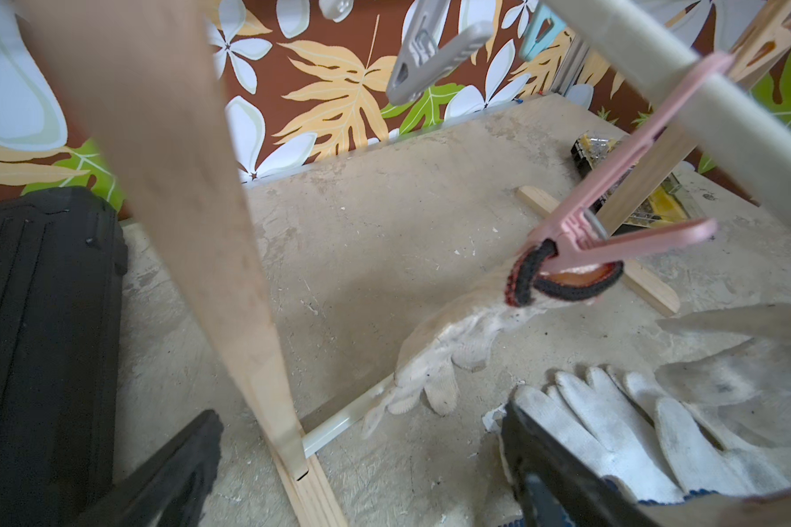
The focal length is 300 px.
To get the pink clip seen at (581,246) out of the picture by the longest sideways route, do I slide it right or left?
Left.
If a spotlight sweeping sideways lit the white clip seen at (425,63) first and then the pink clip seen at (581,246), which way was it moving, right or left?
Right.
